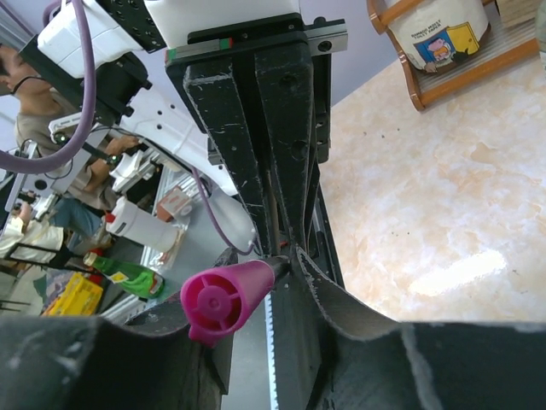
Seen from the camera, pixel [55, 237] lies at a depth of 261.1 cm.
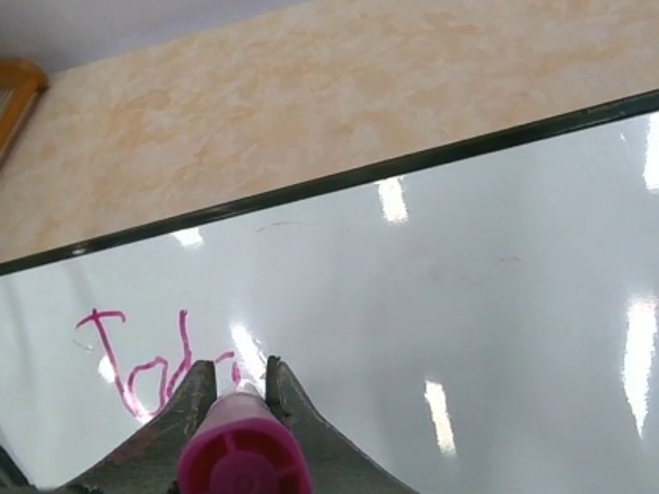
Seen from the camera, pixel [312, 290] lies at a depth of 21.2 cm.
